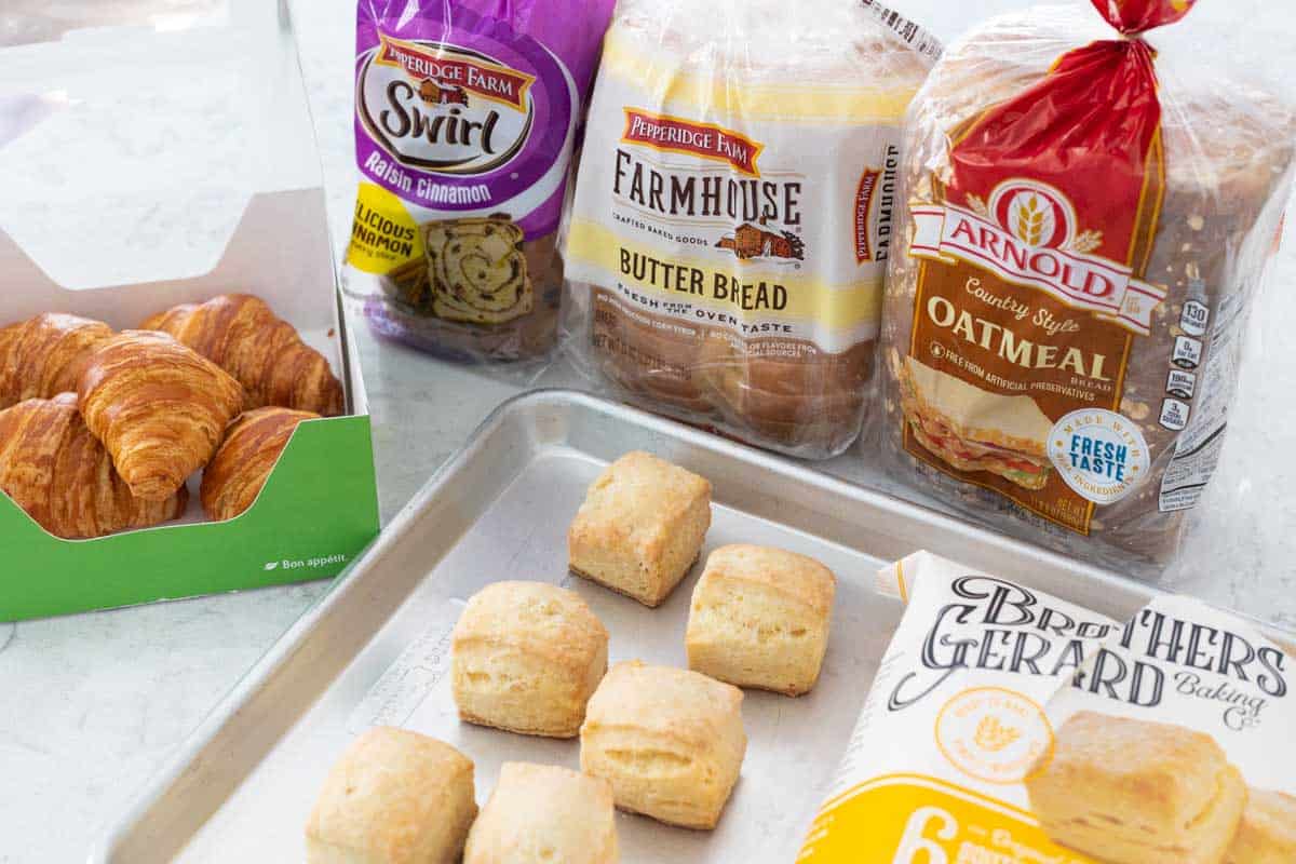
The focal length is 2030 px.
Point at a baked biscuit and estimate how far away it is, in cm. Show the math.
Position in the image: (665, 742)
Edge pixels: (598, 686), (727, 797)
Span in pixels = √((727 − 598)² + (797 − 686)²) = 170 px
True span ≈ 7.0 cm
Distance = focal length × true span / span in pixels = 2030 × 7.0 / 170 = 83.6 cm
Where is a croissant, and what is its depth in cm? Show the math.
Position in the image: (254, 351)
Edge pixels: (176, 307), (339, 401)
Span in pixels = √((339 − 176)² + (401 − 307)²) = 188 px
True span ≈ 9.2 cm
Distance = focal length × true span / span in pixels = 2030 × 9.2 / 188 = 99.3 cm
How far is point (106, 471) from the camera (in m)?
0.928
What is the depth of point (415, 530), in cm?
95.2
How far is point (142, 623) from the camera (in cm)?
93.1
